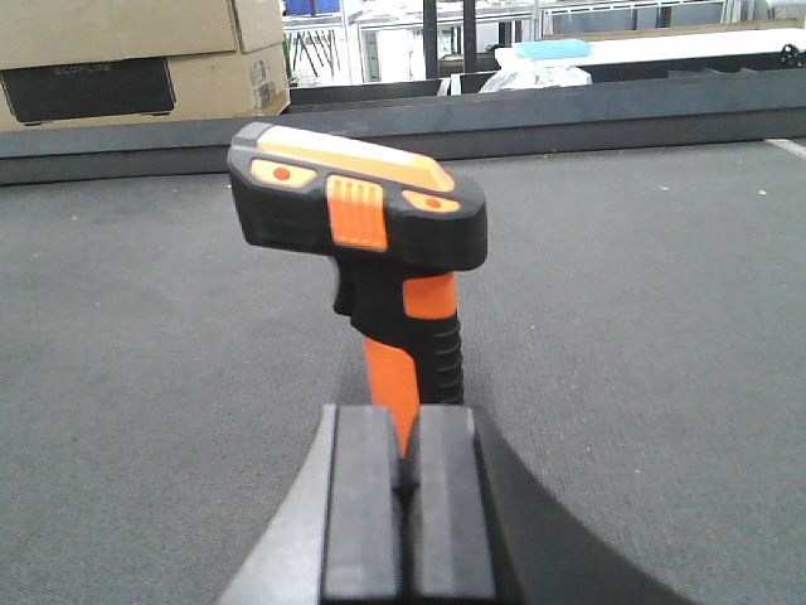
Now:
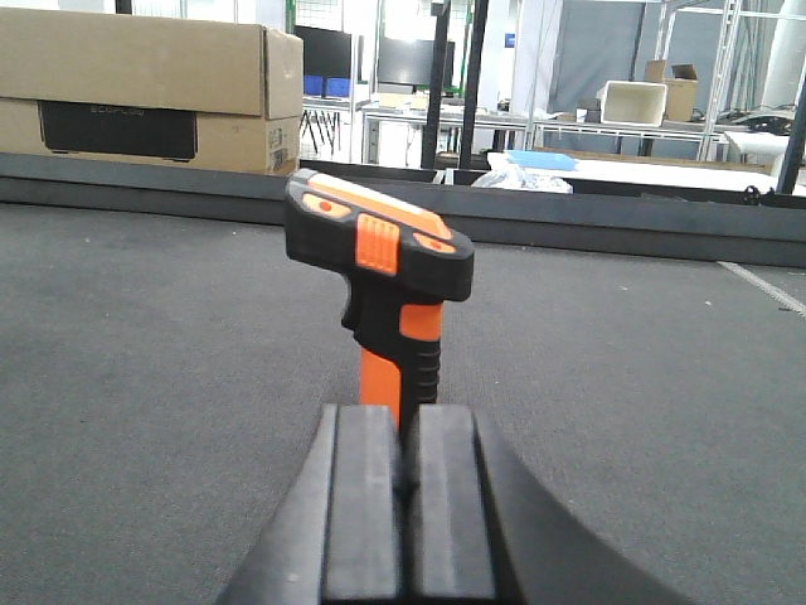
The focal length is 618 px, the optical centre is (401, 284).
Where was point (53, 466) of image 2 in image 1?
[45, 501]
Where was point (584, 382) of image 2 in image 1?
[633, 312]
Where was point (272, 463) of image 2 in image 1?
[287, 464]
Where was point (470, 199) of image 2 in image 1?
[479, 111]
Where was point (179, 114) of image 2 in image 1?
[148, 62]
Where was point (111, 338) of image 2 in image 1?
[103, 331]
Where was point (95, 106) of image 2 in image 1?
[57, 68]
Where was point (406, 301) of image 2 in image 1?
[407, 276]
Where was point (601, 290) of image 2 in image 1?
[638, 195]
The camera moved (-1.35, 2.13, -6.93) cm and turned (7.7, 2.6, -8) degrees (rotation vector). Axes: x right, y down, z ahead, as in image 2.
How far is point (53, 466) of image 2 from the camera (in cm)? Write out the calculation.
Same point in image 1: (45, 501)
Lens distortion: small
Without the rotation = (45, 501) rotated by (-7.7, -2.6, 8) degrees = (-50, 548)
Parallax in x = -50 - 53 = -103 px
Pixels from centre = -50 - 401 = -451 px
Depth = (focal length × move right - pixels from centre × move ahead) / parallax = (618 × (-1.35) - (-451) × (-6.93)) / (-103) = (-834.3 - 3125.43) / (-103) = -3959.73 / (-103) = 38.4 cm
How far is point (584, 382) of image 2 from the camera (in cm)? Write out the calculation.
Same point in image 1: (633, 312)
Lens distortion: small
Without the rotation = (633, 312) rotated by (-7.7, -2.6, 8) degrees = (594, 425)
Parallax in y = 425 - 382 = 43 px
Pixels from centre = 425 - 284 = 141 px
Depth = (focal length × move down - pixels from centre × move ahead) / parallax = (618 × 2.13 - 141 × (-6.93)) / 43 = (1316.34 - (-977.13)) / 43 = 2293.47 / 43 = 53.3 cm
